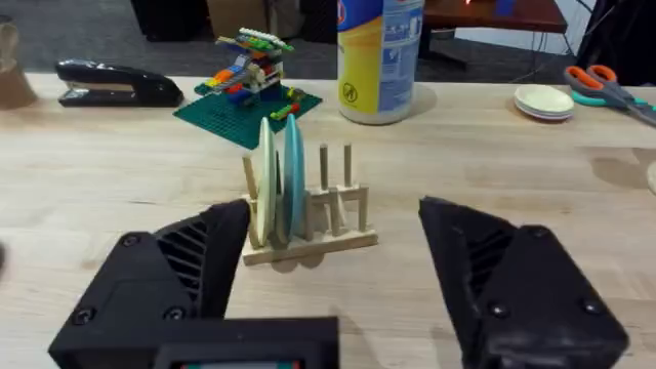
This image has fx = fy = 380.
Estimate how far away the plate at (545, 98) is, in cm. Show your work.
Physical size ≈ 8.0 cm
Edge pixels: (514, 97), (572, 100)
Size in the image = √((572 − 514)² + (100 − 97)²) = 58 px
Depth = focal length × physical size / size in the image = 380 × 8.0 / 58 = 52.4 cm
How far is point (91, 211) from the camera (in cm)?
40.4
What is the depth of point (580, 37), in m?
2.67
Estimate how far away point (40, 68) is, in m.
2.83
